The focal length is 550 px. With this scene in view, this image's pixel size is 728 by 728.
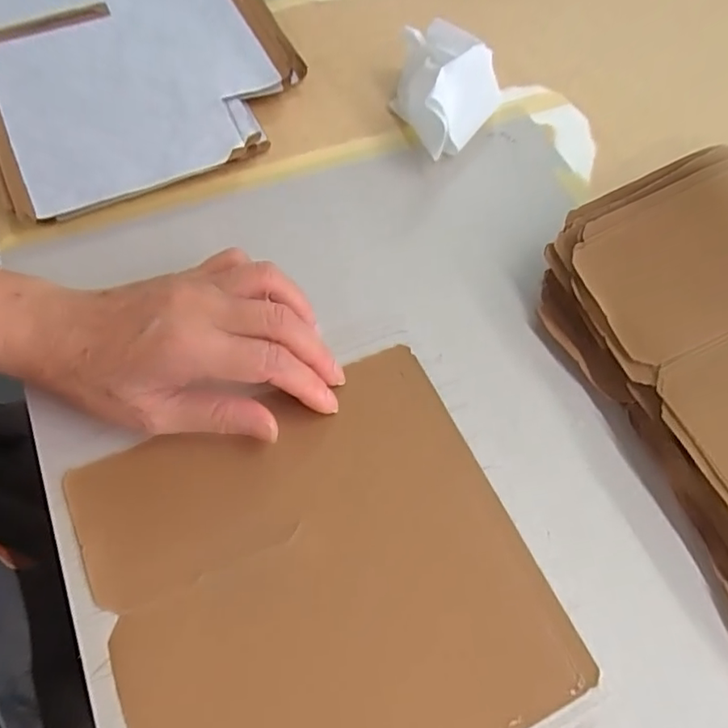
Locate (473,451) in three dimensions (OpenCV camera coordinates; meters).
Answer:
(0.058, 0.047, 0.294)

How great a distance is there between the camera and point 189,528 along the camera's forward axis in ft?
0.871

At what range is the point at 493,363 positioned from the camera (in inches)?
12.67

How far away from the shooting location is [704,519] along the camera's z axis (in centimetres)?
27.7

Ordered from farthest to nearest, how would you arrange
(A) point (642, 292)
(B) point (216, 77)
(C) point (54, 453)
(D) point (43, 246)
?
(B) point (216, 77), (D) point (43, 246), (A) point (642, 292), (C) point (54, 453)

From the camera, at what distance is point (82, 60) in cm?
38.2

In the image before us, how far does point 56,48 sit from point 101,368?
0.272 meters

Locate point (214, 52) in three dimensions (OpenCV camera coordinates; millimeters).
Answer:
(-103, -213, 384)

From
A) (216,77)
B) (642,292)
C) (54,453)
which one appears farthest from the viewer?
(216,77)

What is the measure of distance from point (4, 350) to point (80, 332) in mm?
38

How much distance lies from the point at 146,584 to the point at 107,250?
201 mm

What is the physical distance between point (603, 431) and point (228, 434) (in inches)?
7.99

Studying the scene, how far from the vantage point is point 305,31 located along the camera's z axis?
425 millimetres

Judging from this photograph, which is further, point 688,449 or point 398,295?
point 398,295

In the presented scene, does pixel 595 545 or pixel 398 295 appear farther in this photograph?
pixel 398 295

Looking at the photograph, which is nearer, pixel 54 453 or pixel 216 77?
pixel 54 453

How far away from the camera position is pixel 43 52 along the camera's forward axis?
1.255 ft

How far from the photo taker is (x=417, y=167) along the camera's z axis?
0.375 meters

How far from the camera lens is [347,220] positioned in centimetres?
35.6

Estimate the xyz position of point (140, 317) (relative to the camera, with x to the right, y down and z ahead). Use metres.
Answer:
(-0.104, -0.021, 0.256)

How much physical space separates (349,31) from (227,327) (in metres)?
0.304

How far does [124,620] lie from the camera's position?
246mm

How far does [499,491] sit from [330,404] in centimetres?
9.9
